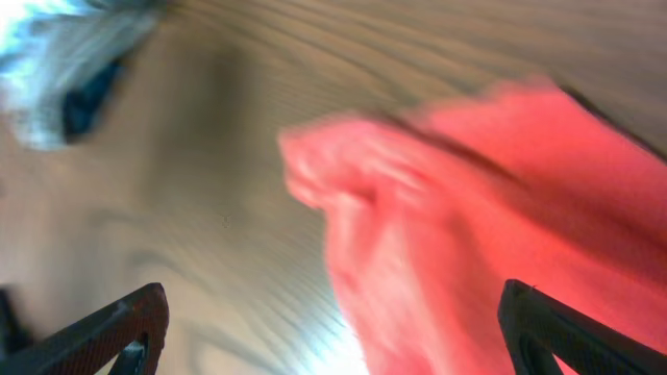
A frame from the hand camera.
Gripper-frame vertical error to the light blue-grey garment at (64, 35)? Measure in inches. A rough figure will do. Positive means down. -3
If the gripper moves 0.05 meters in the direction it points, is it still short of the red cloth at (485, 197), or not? Yes
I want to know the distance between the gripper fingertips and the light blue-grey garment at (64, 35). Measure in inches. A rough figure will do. 17
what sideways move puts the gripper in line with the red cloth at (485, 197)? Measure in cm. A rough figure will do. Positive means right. 8
